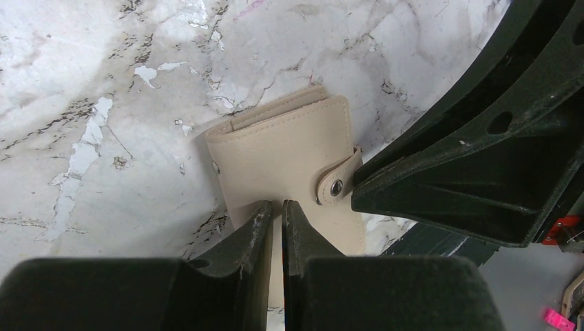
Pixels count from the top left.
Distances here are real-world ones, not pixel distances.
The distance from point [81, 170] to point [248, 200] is 2.7 inches.
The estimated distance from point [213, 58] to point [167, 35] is 0.8 inches.
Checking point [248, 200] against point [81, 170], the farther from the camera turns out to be point [248, 200].
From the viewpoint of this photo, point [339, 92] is 7.1 inches away.
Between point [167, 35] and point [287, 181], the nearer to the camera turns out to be point [167, 35].
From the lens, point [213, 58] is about 5.3 inches away.
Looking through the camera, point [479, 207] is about 5.5 inches away.
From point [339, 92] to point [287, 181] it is 2.6 inches.
